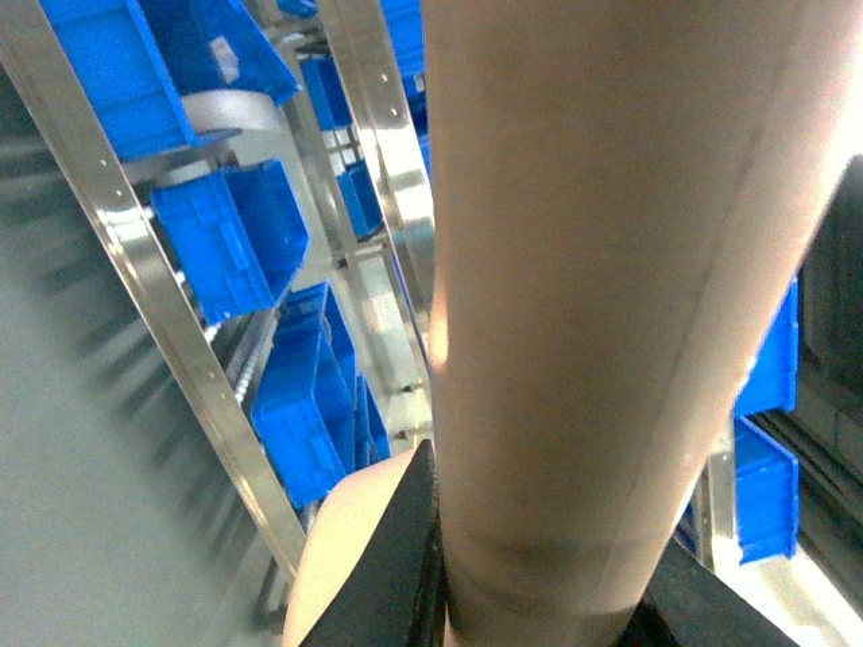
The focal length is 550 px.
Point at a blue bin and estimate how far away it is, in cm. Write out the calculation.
Pixel: (232, 221)
Opposite edges: (213, 173), (262, 307)
Span in pixels = √((262 - 213)² + (307 - 173)²) = 143 px
Real span ≈ 28.7 cm
Distance from the camera = focal length × real span / span in pixels = 550 × 28.7 / 143 = 110.4 cm
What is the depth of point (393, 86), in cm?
88.7
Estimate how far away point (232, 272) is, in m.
1.134
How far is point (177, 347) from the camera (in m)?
1.081
